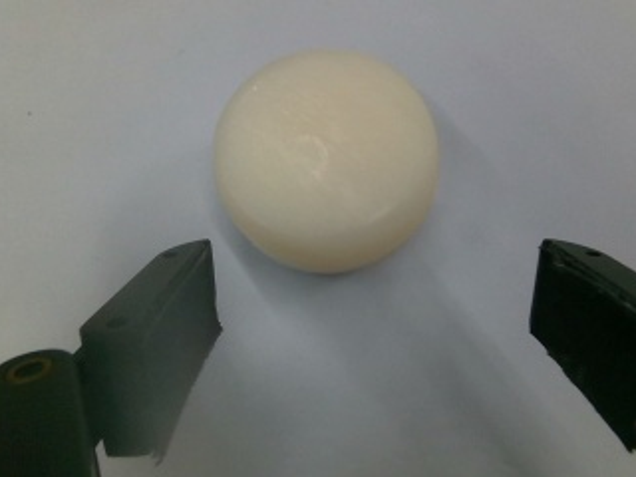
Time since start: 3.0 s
Along the camera's viewing axis, how much farther is pixel (503, 426) than pixel (577, 354) (cm)? Round it. Say it as you would aloud. five centimetres
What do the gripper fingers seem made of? Dark plastic, it seems
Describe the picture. A smooth, rounded cream-coloured object sits on a plain pale surface, with dark gripper fingers at the left and right edges.
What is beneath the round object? A plain pale surface
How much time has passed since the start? 3.0 s
